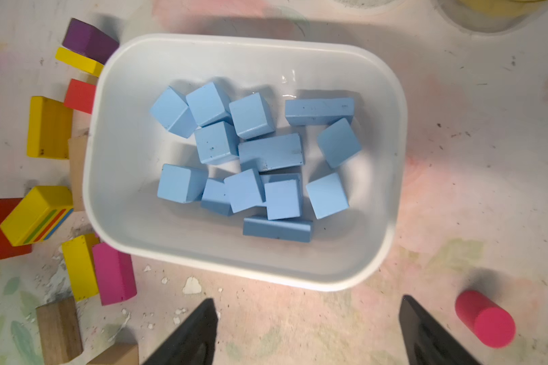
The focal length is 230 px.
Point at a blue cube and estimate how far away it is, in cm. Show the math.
Position in the image: (169, 110)
Opposite edges: (163, 126), (186, 103)
Span in pixels = sqrt((186 - 163)^2 + (126 - 103)^2) = 33 px
Real span ≈ 3.0 cm
Depth = focal length * real span / span in pixels = 230 * 3.0 / 33 = 20.9 cm
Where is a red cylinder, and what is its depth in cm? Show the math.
Position in the image: (485, 318)
Opposite edges: (473, 333), (496, 304)
Span in pixels = sqrt((496 - 473)^2 + (333 - 304)^2) = 37 px
Real span ≈ 2.8 cm
Depth = focal length * real span / span in pixels = 230 * 2.8 / 37 = 17.4 cm
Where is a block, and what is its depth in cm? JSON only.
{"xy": [50, 115], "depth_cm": 24.4}
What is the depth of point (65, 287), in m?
0.260
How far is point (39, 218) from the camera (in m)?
0.235
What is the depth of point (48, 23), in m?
0.279
